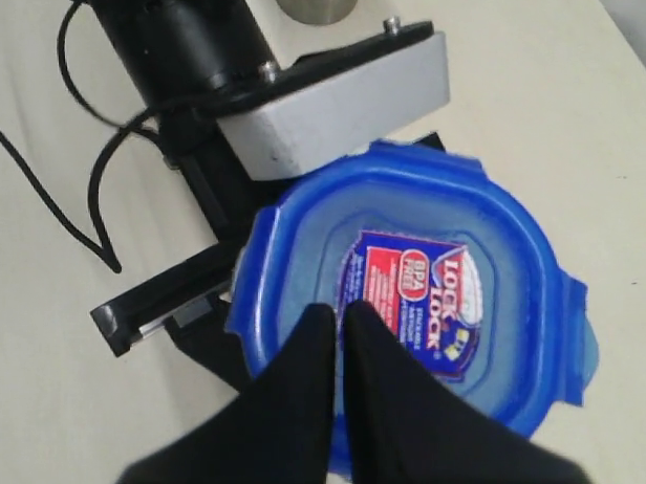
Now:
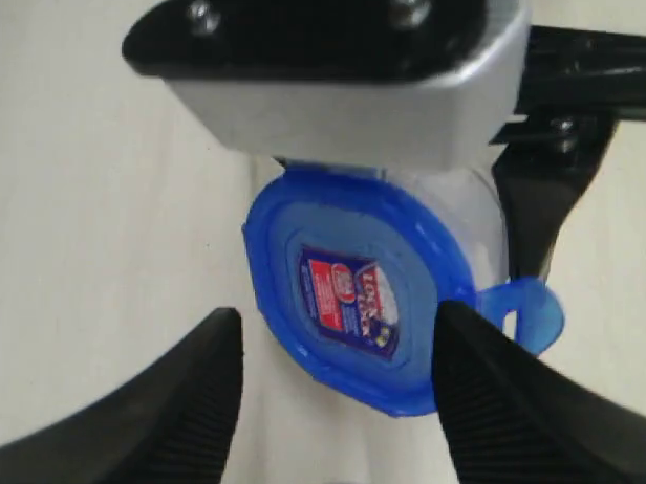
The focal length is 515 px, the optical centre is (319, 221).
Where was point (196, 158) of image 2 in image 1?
[85, 269]
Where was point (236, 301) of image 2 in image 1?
[172, 401]
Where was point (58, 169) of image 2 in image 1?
out of view
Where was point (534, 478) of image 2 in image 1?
on the gripper
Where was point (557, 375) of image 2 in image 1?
on the gripper
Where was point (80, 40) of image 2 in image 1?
out of view
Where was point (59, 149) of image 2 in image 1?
out of view
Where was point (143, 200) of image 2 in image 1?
[44, 332]
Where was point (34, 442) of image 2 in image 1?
on the gripper
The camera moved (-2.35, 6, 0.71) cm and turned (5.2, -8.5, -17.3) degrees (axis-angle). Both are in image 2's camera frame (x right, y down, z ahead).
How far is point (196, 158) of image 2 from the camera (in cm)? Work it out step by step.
Same point in image 1: (85, 269)
Lens distortion: small
Corrected for the turn = (85, 269) rotated by (-5.2, 8.5, 17.3) degrees = (160, 254)
Disparity in y = 254 - 158 = 96 px
Pixels from centre = 254 - 221 = 33 px
Depth = (focal length * move down - pixels from centre * move ahead) / disparity = (515 * 6 - 33 * 0.71) / 96 = (3090 - 23.43) / 96 = 3066.57 / 96 = 31.9 cm
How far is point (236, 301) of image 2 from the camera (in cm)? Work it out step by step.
Same point in image 1: (172, 401)
Lens distortion: small
Corrected for the turn = (172, 401) rotated by (-5.2, 8.5, 17.3) degrees = (195, 406)
Disparity in y = 406 - 301 = 105 px
Pixels from centre = 406 - 221 = 185 px
Depth = (focal length * move down - pixels from centre * move ahead) / disparity = (515 * 6 - 185 * 0.71) / 105 = (3090 - 131.35) / 105 = 2958.65 / 105 = 28.2 cm
